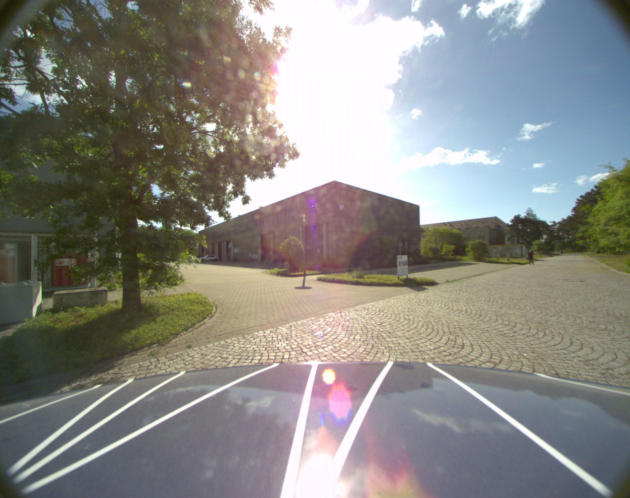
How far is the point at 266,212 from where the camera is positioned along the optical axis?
4054 centimetres

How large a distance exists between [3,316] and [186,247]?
3.81 metres

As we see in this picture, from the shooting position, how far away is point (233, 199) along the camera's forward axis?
5367mm

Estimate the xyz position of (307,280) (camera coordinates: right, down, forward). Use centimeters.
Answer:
(-49, 171, 1304)

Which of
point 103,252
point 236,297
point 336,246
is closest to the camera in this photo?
point 103,252

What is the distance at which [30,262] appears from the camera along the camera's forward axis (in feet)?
25.3

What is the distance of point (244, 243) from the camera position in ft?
157

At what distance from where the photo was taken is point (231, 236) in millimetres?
54274

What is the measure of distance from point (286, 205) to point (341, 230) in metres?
12.1

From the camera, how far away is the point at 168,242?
19.0ft

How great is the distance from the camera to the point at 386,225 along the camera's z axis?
34.3 meters

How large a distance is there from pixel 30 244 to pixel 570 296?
20.2m

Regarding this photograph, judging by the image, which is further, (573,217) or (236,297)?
(573,217)

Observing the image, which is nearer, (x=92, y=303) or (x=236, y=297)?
(x=92, y=303)

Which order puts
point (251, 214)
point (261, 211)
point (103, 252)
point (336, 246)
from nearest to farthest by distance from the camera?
point (103, 252) → point (336, 246) → point (261, 211) → point (251, 214)

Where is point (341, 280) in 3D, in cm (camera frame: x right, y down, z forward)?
(127, 148, 1110)

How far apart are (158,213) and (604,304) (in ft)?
43.8

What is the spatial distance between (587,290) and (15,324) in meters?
18.4

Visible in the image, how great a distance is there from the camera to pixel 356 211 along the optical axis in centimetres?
2958

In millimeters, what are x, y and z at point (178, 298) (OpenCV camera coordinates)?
(-4807, 1652, 7719)

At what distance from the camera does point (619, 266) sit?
18090mm

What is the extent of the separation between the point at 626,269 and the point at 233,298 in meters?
26.4

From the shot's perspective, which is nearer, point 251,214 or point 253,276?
point 253,276
